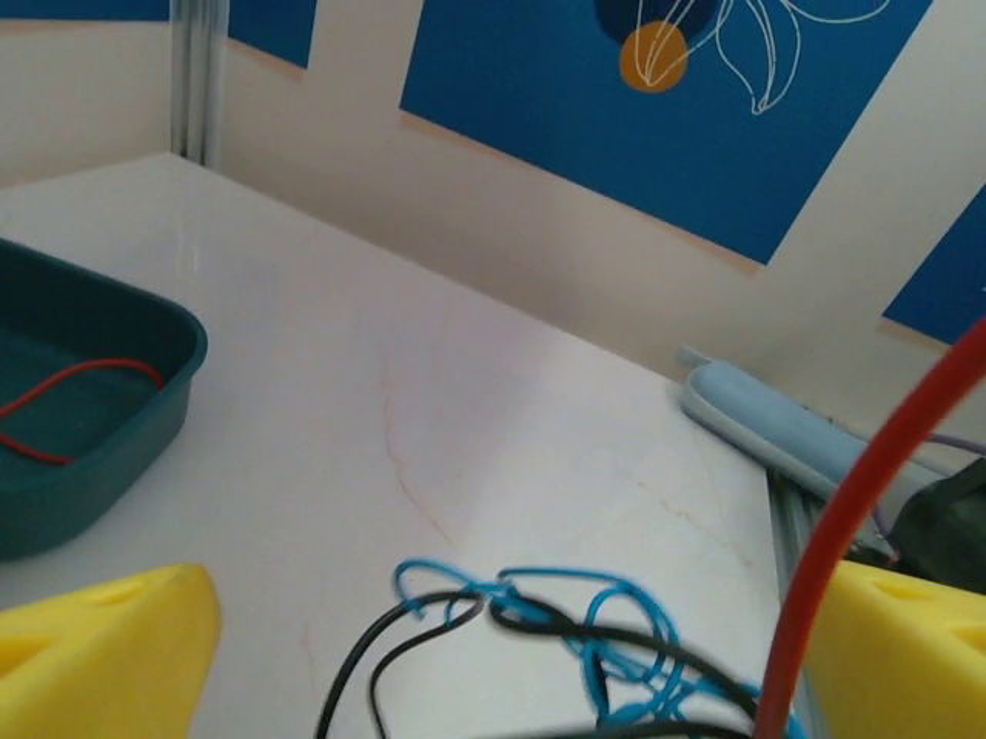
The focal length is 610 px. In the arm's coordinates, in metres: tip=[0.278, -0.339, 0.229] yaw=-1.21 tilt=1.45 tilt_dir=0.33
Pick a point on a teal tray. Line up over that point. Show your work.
Teal tray: pixel (160, 370)
Where the gripper would land: below the picture
Offset right in the picture ≈ -0.166 m
Offset up in the picture ≈ 0.253 m
Picture right, in the arm's axes = (cos(yaw), sin(yaw)) = (cos(-1.21), sin(-1.21)) = (0.353, -0.936)
Picture up, in the arm's axes = (-sin(yaw), cos(yaw)) = (0.936, 0.353)
Move = offset right × picture right + offset up × picture up = -0.166 × (0.353, -0.936) + 0.253 × (0.936, 0.353) = (0.178, 0.245) m
Goal = tip + move = (0.278, -0.339) + (0.178, 0.245) = (0.456, -0.094) m
Length of the move = √(0.178² + 0.245²) = 0.303 m
Lined up already (within 0.02 m)? 0.303 ≥ 0.02, so no
